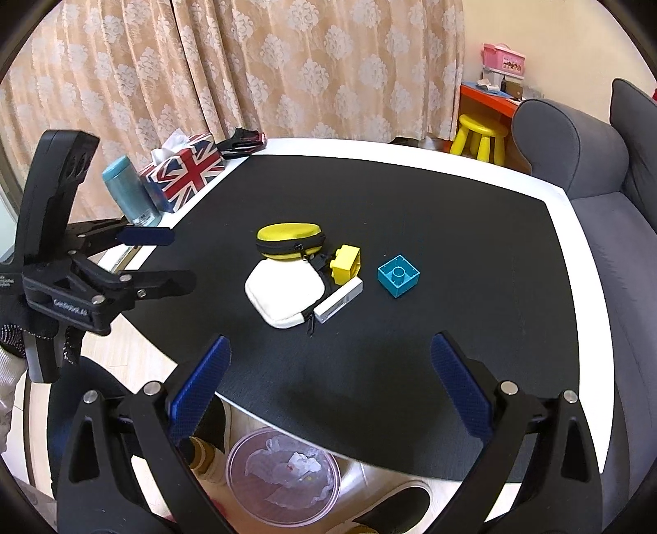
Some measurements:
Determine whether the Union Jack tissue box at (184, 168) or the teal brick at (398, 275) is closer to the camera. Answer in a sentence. Looking at the Union Jack tissue box at (184, 168) and the teal brick at (398, 275), the camera sits closer to the teal brick.
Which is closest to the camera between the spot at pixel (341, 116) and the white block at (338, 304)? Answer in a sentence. From the camera's viewpoint, the closer of the spot at pixel (341, 116) and the white block at (338, 304) is the white block at (338, 304).
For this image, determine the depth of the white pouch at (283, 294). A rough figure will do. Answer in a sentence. In camera coordinates, the white pouch at (283, 294) has a depth of 26 cm.
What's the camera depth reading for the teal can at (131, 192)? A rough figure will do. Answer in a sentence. The image puts the teal can at (131, 192) at a depth of 35 cm.
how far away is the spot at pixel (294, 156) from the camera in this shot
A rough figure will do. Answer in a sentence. From where the picture was taken, the spot at pixel (294, 156) is about 50 cm away.
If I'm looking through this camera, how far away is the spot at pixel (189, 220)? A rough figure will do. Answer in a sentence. The spot at pixel (189, 220) has a depth from the camera of 41 cm.
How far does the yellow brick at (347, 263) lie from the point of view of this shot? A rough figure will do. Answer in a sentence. Measured from the camera, the yellow brick at (347, 263) is 26 cm away.
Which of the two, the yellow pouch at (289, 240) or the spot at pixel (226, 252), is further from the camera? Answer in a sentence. Looking at the yellow pouch at (289, 240) and the spot at pixel (226, 252), the one further back is the spot at pixel (226, 252).
